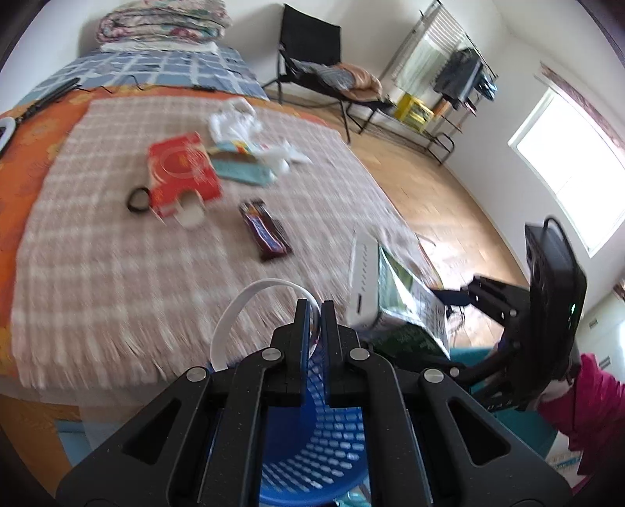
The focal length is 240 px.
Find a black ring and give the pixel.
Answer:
(139, 199)

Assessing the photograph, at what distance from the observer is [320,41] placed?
128.6 cm

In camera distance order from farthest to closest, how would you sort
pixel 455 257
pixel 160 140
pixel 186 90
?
1. pixel 455 257
2. pixel 186 90
3. pixel 160 140

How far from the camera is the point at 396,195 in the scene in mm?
1369

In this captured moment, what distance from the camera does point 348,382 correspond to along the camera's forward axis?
0.069 meters

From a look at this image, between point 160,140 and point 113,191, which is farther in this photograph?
point 160,140

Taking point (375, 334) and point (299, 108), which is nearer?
point (375, 334)

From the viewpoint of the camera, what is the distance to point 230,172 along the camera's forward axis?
12.69 inches

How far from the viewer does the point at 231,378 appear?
68 millimetres

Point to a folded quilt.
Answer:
(164, 19)

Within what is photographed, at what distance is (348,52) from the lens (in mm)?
1537

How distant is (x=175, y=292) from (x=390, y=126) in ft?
9.072

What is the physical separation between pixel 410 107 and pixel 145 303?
235.2 cm

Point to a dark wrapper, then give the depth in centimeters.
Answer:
[265, 230], 28.2 centimeters

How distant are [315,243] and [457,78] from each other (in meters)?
2.406

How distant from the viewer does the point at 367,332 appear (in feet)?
0.485

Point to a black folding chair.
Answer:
(312,51)

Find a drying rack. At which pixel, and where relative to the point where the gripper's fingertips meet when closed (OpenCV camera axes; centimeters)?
(450, 122), offset (160.6, -149.4, 208.7)

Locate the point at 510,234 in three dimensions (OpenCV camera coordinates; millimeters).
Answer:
(2273, -145, 2090)

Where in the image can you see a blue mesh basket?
[312,429]

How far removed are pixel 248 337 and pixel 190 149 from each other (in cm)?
24.1

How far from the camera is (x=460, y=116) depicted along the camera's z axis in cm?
223.5

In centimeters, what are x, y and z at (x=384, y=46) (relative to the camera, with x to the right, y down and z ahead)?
(64.6, -182.1, 154.7)
